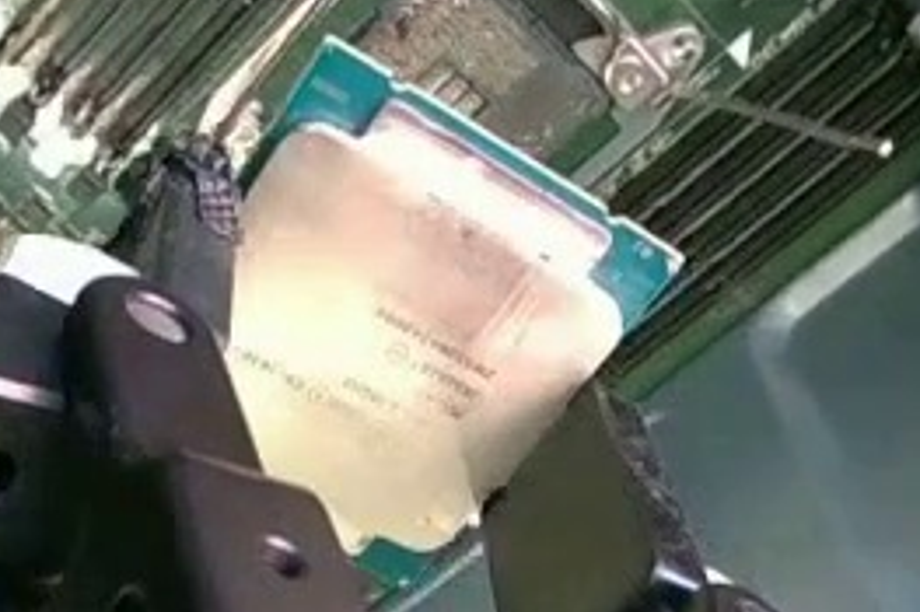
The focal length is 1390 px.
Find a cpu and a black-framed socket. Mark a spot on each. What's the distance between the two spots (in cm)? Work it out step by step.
Cpu: pixel (411, 337), depth ≈ 15.1 cm
Black-framed socket: pixel (515, 19), depth ≈ 29.6 cm
Difference in the image plane ≈ 8.8 cm
Depth difference = 29.6 − 15.1 = 14.5 cm
Distance = √(difference in the image plane² + depth difference²) = √(8.8² + 14.5²) = 17.0 cm
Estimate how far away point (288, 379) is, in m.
0.153
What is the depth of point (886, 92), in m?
0.303
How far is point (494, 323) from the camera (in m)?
0.150
